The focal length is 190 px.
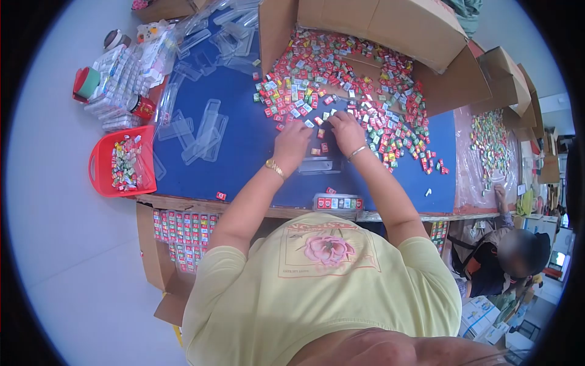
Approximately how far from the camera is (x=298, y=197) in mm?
520

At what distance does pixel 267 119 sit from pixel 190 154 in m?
0.245

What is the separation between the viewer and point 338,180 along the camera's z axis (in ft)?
1.744

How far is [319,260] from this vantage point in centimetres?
25.4

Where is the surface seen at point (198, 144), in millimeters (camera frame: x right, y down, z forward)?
(-274, -119, 482)

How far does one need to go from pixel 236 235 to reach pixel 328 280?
0.650ft

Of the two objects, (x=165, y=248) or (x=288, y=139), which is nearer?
(x=288, y=139)

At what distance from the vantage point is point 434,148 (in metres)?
0.525

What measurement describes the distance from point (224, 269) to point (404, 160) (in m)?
0.572

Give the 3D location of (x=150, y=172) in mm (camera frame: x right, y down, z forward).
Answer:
(-461, -42, 474)

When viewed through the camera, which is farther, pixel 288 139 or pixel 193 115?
pixel 193 115

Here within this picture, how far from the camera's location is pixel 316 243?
28.5cm

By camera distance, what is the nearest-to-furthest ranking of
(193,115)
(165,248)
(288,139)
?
1. (288,139)
2. (193,115)
3. (165,248)

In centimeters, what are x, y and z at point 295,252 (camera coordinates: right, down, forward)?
(0.2, 9.8, 26.7)

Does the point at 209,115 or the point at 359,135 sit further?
the point at 209,115

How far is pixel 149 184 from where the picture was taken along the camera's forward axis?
0.478 metres

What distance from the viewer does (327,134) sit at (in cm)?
50.9

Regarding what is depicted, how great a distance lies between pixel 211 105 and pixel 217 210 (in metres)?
0.304

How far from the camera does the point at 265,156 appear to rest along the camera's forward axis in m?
0.504

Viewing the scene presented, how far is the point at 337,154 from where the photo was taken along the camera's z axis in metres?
0.522

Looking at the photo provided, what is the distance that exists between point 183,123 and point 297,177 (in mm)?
385

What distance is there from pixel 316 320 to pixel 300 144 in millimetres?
353

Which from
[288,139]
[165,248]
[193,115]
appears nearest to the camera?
[288,139]
